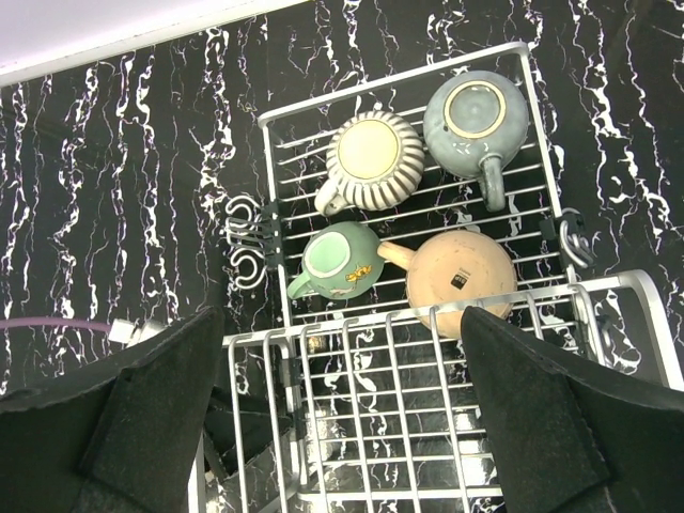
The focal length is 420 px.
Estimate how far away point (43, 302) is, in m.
0.66
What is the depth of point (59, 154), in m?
0.69
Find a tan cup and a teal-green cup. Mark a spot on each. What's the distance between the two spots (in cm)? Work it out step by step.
Tan cup: at (462, 264), depth ≈ 36.0 cm
Teal-green cup: at (343, 264), depth ≈ 42.0 cm
Difference across the image ≈ 10.2 cm
Depth difference = 42.0 - 36.0 = 6.0 cm
Total distance = sqrt(difference across the image^2 + depth difference^2) = sqrt(10.2^2 + 6.0^2) = 11.8 cm
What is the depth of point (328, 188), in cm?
43.3
